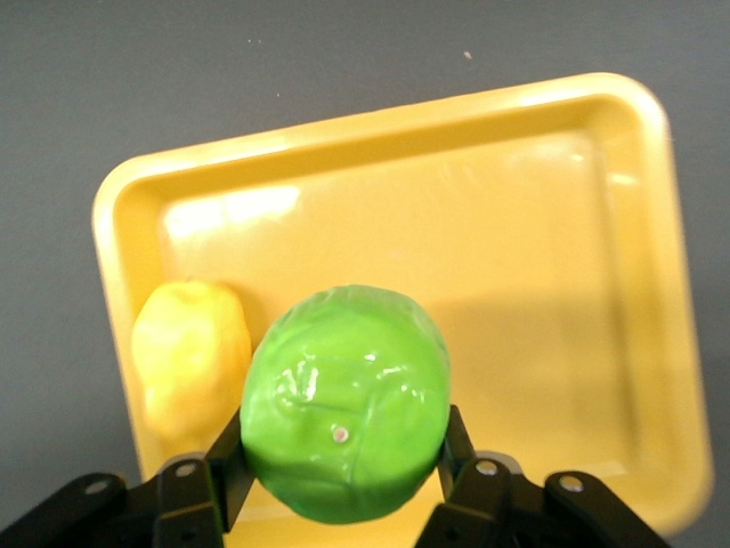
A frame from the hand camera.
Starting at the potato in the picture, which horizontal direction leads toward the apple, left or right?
right
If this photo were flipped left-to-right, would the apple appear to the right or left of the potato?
left
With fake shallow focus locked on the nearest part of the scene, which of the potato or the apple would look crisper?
the apple
